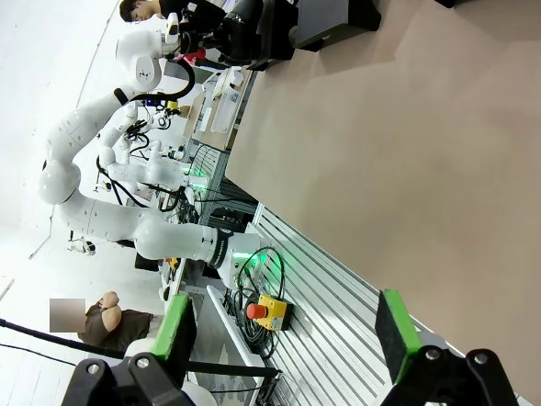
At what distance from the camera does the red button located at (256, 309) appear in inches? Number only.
30.4

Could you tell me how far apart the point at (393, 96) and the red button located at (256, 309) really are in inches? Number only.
22.2

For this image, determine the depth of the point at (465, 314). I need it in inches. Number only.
10.3

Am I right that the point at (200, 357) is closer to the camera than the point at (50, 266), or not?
Yep

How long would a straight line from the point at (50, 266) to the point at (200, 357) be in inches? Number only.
134.8

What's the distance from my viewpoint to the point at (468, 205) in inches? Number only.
11.5

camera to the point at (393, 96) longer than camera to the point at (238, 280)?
Nope

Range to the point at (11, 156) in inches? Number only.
153.6

